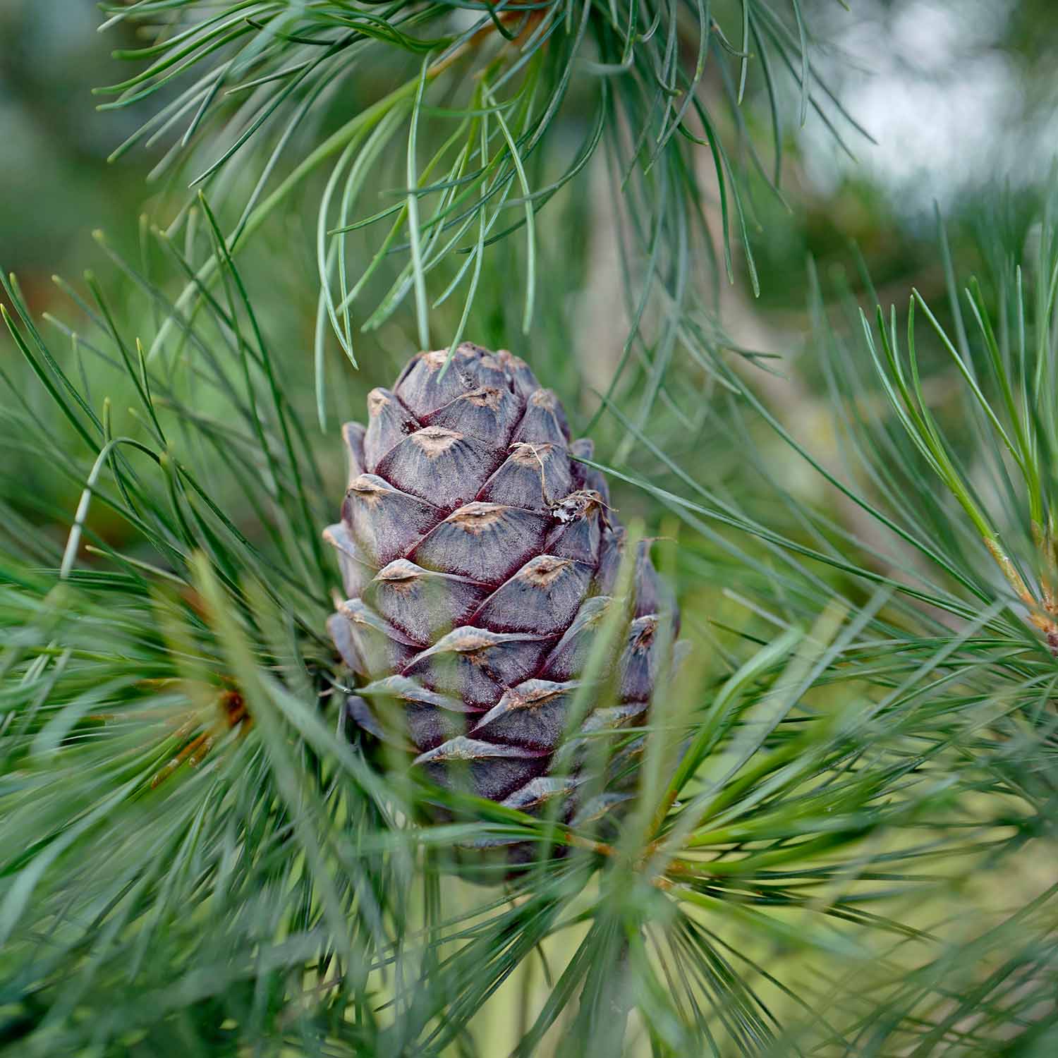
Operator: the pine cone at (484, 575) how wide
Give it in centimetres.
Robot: Approx. 4.6 centimetres
